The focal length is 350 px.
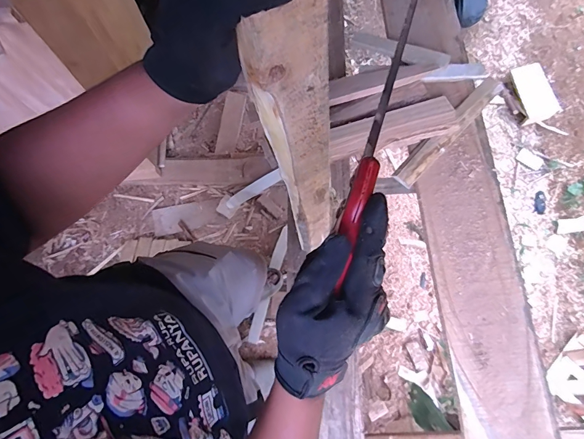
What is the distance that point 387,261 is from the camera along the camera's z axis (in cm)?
156.8

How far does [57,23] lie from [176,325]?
970 millimetres

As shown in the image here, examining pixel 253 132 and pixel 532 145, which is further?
pixel 532 145

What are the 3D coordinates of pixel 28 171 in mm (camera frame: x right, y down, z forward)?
(-231, -42, 311)

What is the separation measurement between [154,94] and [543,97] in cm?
250.0

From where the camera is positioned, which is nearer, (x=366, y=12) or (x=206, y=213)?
(x=206, y=213)

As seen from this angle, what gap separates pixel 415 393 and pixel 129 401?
4.794 feet

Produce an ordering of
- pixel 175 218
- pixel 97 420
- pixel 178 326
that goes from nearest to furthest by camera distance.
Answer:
pixel 97 420 < pixel 178 326 < pixel 175 218

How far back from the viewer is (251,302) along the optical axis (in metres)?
0.841

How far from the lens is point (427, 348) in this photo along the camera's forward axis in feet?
5.293

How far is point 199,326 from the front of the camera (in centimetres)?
45.4

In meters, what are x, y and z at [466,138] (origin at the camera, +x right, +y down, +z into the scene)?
(0.424, -0.197, 0.862)

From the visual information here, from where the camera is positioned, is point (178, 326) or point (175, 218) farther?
point (175, 218)

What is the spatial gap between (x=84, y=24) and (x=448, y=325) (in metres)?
1.213

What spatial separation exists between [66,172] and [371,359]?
1375mm

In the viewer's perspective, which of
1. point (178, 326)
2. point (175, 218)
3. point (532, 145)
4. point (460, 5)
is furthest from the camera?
point (532, 145)

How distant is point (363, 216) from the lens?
0.301 meters

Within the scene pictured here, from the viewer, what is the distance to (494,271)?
30.40 inches

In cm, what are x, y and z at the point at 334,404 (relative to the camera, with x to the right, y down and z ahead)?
(8.6, 37.3, 71.5)

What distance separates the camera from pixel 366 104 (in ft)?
2.808

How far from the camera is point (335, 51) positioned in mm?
987

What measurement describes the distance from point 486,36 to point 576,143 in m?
0.837

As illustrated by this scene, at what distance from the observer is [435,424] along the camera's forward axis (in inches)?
52.65
